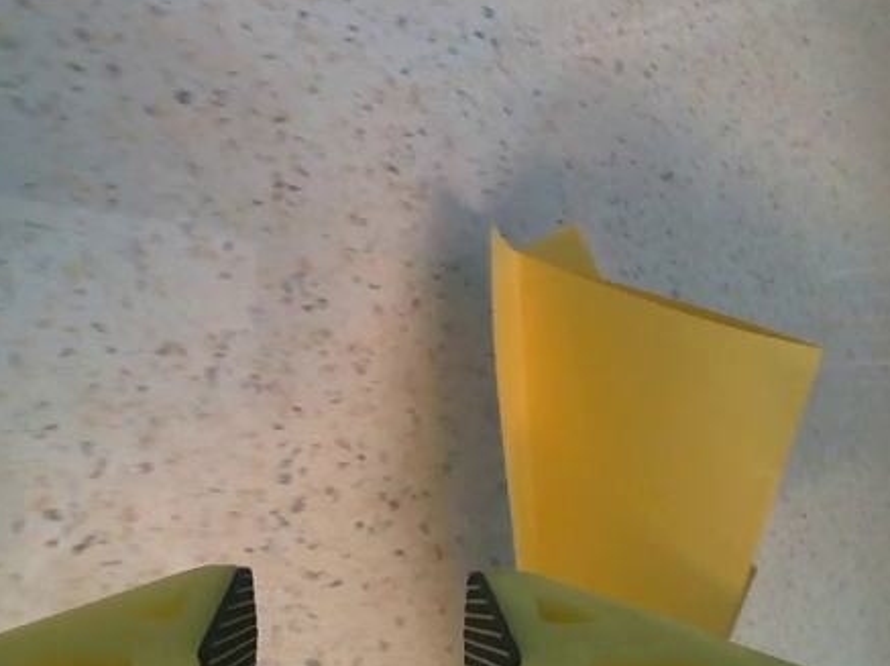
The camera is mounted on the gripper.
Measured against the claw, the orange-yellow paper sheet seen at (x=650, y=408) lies right.
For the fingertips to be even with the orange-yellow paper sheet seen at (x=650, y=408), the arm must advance 7.8cm.
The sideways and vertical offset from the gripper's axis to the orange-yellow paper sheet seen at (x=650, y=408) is 6.3cm right and 2.4cm down.
